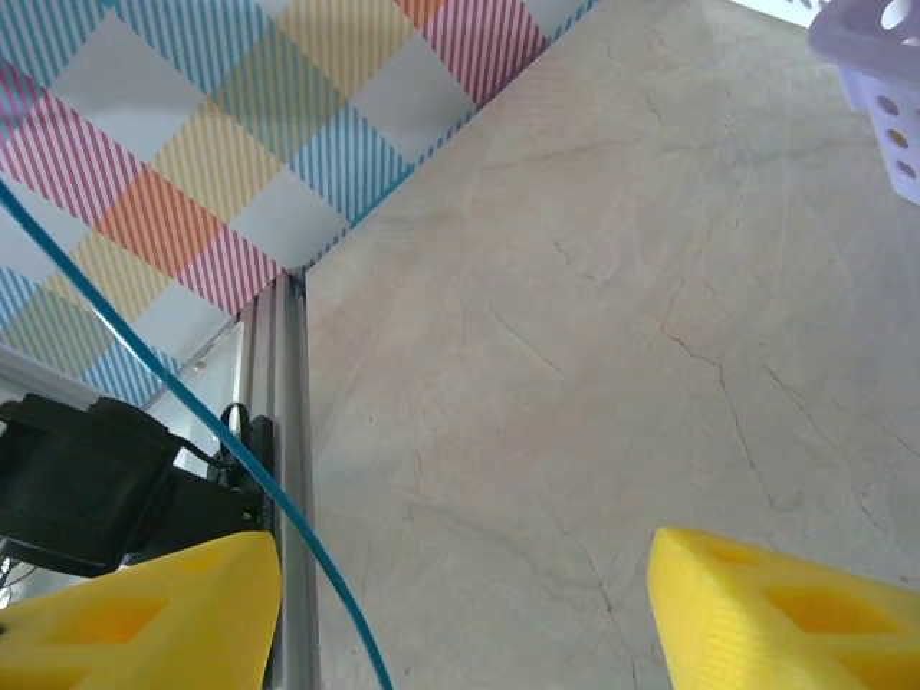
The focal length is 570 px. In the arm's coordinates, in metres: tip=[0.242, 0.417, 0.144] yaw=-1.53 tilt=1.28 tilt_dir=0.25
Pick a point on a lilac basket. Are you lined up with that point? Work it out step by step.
Lilac basket: pixel (870, 36)
Where the gripper would land if lowered vertically: below the image
Error right in the image ≈ 0.117 m
Error up in the image ≈ 0.135 m
Image right, in the arm's axes = (cos(yaw), sin(yaw)) = (cos(-1.53), sin(-1.53)) = (0.041, -0.999)
Image up, in the arm's axes = (-sin(yaw), cos(yaw)) = (0.999, 0.041)
Move = error right * image right + error up * image up = 0.117 * (0.041, -0.999) + 0.135 * (0.999, 0.041) = (0.140, -0.111) m
Goal = tip + move = (0.242, 0.417) + (0.140, -0.111) = (0.382, 0.306) m
Length of the move = sqrt(0.140^2 + (-0.111)^2) = 0.179 m
Lined up (within 0.02 m)? 0.179 >= 0.02, so no
